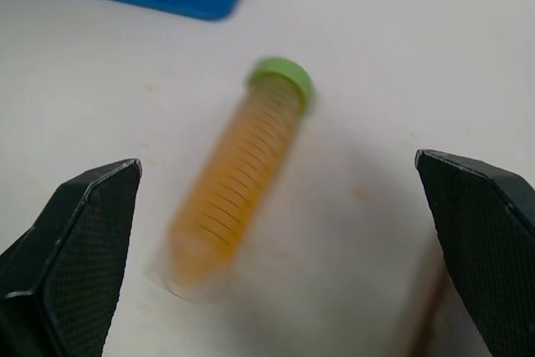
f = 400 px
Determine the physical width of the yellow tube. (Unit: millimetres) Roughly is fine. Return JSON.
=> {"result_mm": 30}
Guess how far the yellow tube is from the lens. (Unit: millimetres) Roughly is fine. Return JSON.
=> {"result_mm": 166}
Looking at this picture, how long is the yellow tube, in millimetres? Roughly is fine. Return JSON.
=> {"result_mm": 116}
